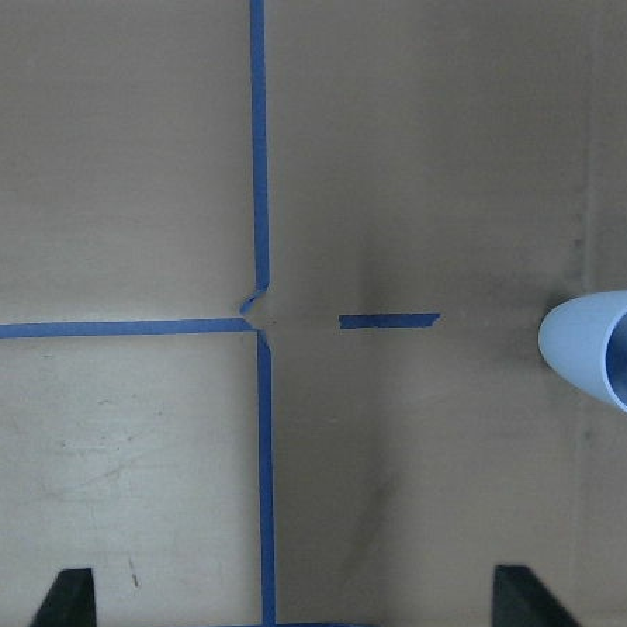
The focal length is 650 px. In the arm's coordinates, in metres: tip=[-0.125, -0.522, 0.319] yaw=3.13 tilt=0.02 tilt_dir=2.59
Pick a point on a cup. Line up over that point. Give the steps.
Cup: at (623, 352)
Where the gripper would land: (254, 366)
Gap right in the picture ≈ 0.264 m
Gap up in the picture ≈ 0.009 m
Picture right, in the arm's axes = (cos(yaw), sin(yaw)) = (cos(3.13), sin(3.13)) = (-1.000, 0.012)
Picture up, in the arm's axes = (-sin(yaw), cos(yaw)) = (-0.012, -1.000)
Move = gap right × picture right + gap up × picture up = 0.264 × (-1.000, 0.012) + 0.009 × (-0.012, -1.000) = (-0.264, -0.006) m
Goal = tip + move = (-0.125, -0.522) + (-0.264, -0.006) = (-0.389, -0.528) m
Distance to move = √((-0.264)² + (-0.006)²) = 0.264 m
Lined up before the move (within 0.02 m)? 0.264 ≥ 0.02, so no
